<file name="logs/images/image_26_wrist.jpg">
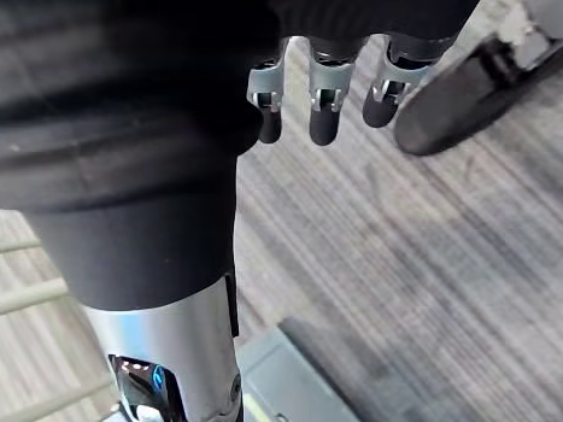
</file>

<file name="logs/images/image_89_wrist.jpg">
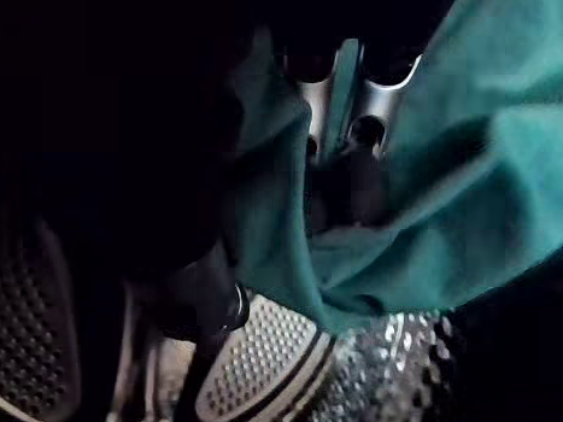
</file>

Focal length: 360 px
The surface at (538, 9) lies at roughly 12.2 cm from the camera.
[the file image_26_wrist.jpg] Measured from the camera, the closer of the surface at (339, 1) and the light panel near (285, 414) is the surface at (339, 1).
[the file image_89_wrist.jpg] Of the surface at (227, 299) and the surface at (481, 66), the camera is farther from the surface at (481, 66).
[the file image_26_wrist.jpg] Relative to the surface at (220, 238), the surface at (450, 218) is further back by 34.8 cm.
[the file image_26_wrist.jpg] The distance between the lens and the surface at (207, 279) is 6.6 cm.
